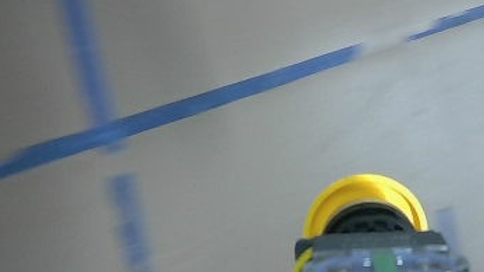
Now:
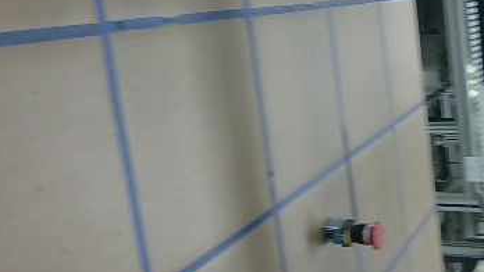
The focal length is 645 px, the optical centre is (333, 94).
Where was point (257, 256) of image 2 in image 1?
out of view
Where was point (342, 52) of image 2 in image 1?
out of view
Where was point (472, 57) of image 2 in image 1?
out of view
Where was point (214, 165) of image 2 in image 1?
out of view
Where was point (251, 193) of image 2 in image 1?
out of view
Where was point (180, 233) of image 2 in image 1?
out of view
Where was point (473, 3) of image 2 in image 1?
out of view
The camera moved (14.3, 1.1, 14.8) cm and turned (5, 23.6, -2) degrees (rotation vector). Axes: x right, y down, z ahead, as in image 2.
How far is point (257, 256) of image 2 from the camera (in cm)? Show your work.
Same point in image 1: out of view, so can't triangulate
Estimated depth ~ 74.8 cm
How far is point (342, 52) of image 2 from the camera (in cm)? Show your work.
Same point in image 1: out of view, so can't triangulate
Estimated depth ~ 101.3 cm
